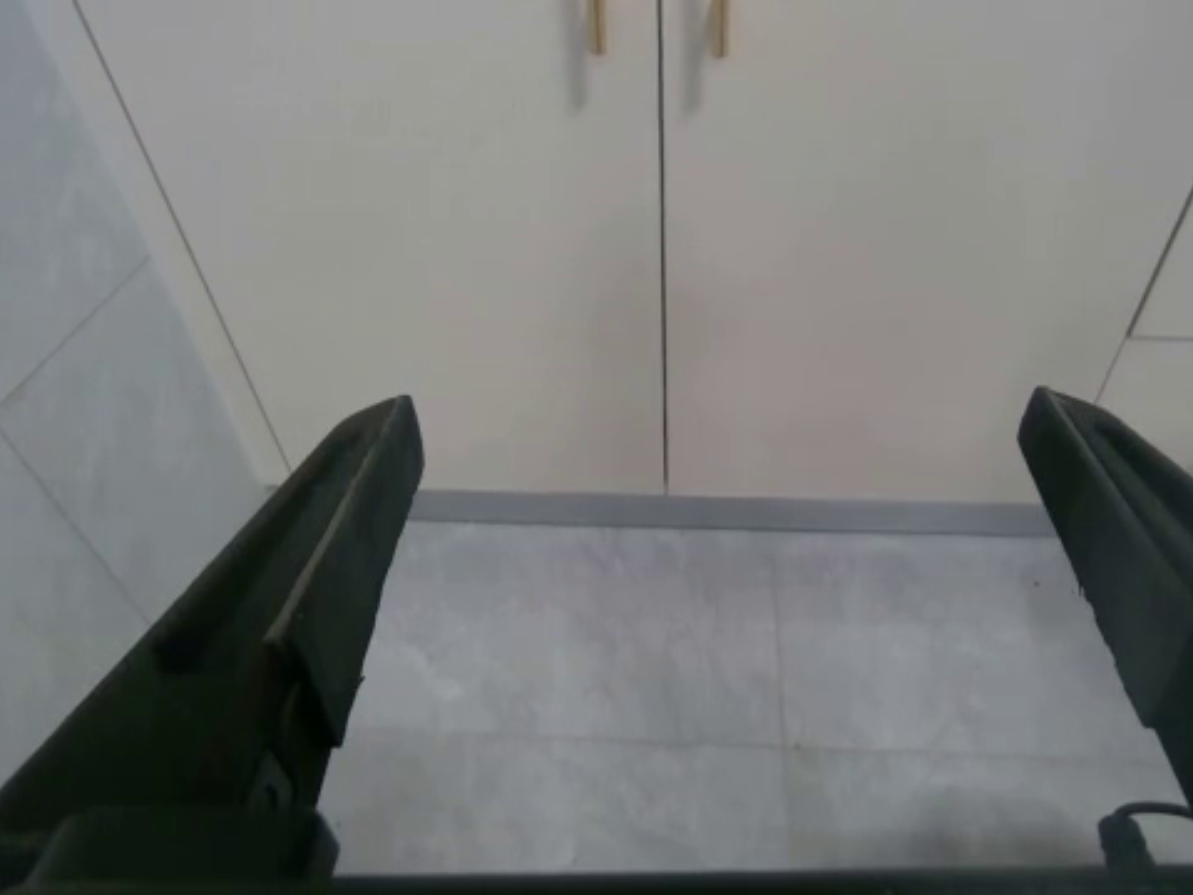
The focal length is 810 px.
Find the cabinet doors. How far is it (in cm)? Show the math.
Location: (918, 224)
Edge pixels: (667, 251), (1161, 251)
Span in the image = 1161 − 667 = 494 px
Real span ≈ 42.2 cm
Depth = focal length × real span / span in the image = 810 × 42.2 / 494 = 69.2 cm
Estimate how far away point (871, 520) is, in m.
1.02
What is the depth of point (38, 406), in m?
0.59
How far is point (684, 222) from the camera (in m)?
0.69
